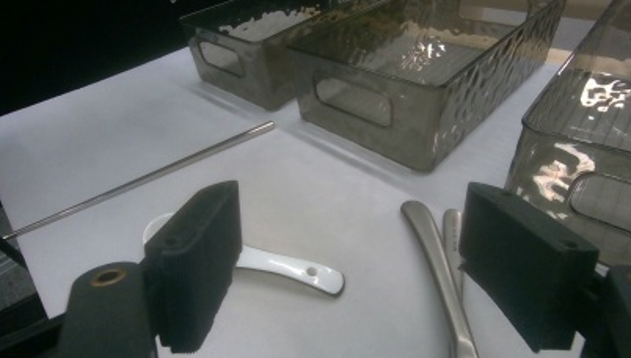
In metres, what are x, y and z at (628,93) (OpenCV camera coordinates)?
(0.301, -0.082, 0.322)

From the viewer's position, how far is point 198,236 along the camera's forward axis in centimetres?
7.0

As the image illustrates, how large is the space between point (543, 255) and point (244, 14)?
1.566 feet

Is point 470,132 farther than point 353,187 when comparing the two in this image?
Yes

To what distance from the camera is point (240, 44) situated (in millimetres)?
335

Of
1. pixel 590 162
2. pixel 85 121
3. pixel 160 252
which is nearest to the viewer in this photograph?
pixel 160 252

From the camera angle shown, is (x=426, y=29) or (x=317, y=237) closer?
(x=317, y=237)

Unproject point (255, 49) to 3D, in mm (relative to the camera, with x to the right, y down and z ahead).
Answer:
(-57, -123, 324)

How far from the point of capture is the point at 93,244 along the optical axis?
0.26m

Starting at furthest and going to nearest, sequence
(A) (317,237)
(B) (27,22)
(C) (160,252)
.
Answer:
(B) (27,22) → (A) (317,237) → (C) (160,252)

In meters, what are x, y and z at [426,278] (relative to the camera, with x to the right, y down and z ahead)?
(0.067, 0.060, 0.205)

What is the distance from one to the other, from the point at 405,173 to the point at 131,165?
255 millimetres

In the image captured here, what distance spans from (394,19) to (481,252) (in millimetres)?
377

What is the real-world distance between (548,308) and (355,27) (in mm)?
346

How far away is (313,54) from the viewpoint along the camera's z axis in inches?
11.14

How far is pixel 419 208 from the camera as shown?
24.0cm

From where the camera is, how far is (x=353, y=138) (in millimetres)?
307

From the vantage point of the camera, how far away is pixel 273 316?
19.8 centimetres

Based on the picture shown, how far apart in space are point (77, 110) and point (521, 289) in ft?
1.65

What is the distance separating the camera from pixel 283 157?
1.014 ft

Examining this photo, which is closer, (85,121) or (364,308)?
(364,308)

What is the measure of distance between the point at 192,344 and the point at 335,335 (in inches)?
5.21

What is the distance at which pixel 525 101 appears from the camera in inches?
13.09
